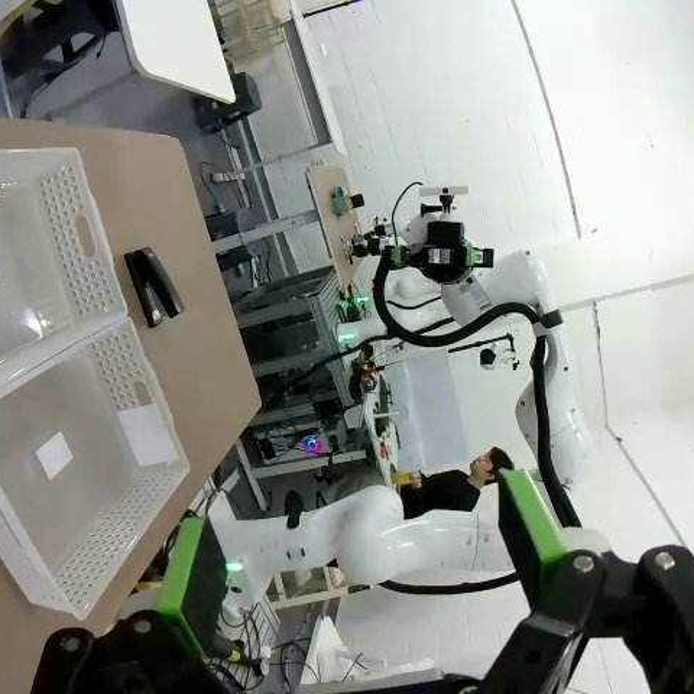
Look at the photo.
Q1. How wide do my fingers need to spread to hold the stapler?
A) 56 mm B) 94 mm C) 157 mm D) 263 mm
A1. A) 56 mm

